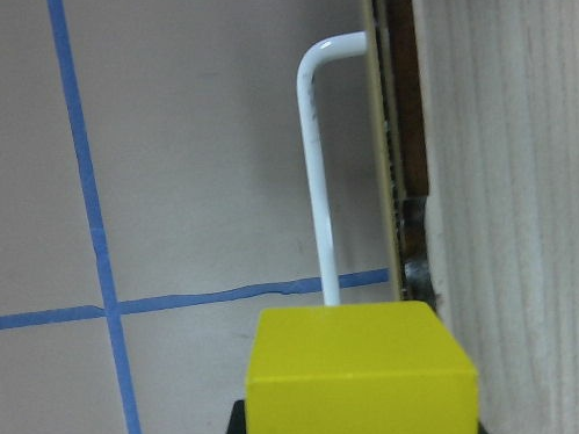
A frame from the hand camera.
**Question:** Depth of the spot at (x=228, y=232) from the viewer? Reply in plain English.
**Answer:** 39.2 centimeters from the camera.

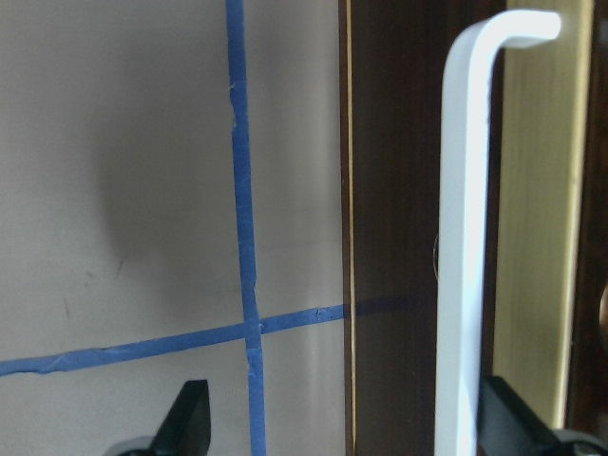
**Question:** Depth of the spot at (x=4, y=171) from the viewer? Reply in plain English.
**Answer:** 22.0 centimeters from the camera.

